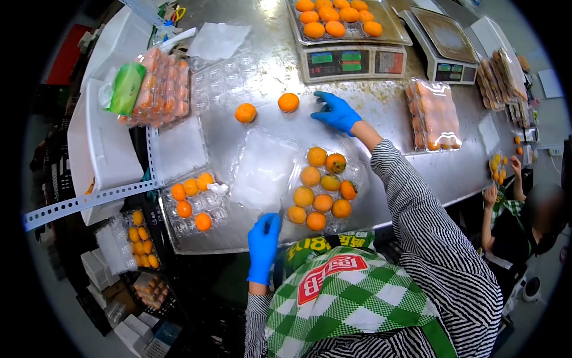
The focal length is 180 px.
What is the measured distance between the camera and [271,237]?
0.371 m

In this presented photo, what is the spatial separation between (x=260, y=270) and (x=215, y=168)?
0.323 m

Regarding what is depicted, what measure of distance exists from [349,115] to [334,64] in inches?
7.36

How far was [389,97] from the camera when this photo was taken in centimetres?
47.5

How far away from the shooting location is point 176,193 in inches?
18.30

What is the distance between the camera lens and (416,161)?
49.7 centimetres

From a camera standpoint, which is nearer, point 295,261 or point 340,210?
point 295,261

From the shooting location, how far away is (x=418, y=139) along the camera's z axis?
45.6cm

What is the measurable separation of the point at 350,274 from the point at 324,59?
0.490 metres

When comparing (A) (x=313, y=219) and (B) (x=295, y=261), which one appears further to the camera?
(A) (x=313, y=219)

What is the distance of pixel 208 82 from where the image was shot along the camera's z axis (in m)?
0.460

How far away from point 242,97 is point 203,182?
266 mm

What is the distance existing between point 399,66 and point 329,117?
325mm

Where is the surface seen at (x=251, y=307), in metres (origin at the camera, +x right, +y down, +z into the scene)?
(-0.100, 0.268, 0.310)

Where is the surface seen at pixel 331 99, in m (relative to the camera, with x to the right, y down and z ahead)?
(0.078, -0.190, 0.392)

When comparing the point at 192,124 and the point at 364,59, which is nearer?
the point at 364,59

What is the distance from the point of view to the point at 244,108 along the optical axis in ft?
1.450

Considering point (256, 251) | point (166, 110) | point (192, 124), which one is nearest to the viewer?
point (256, 251)

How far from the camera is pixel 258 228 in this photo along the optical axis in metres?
0.386

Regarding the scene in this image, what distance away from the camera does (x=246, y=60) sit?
1.515ft

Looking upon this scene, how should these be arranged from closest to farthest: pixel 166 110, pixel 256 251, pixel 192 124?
pixel 256 251, pixel 166 110, pixel 192 124

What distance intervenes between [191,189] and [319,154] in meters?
0.375

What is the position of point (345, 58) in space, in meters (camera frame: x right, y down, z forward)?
(0.129, -0.339, 0.409)
